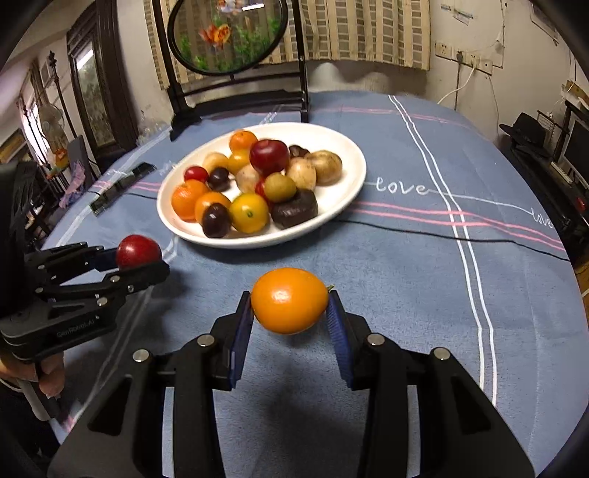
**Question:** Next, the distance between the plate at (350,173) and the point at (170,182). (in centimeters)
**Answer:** 23.1

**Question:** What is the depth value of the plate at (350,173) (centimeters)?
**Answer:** 24.7

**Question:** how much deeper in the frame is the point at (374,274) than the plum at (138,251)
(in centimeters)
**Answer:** 3.3

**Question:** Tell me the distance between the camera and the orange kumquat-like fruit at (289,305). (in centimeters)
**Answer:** 10.1

